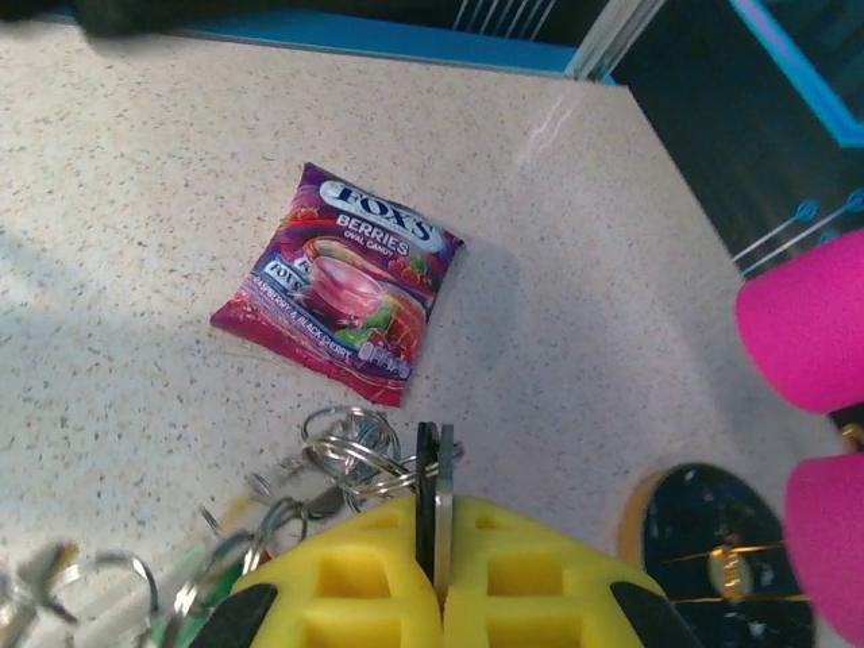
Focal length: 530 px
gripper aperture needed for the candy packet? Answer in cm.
11.5 cm
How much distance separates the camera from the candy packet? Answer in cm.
34.7 cm
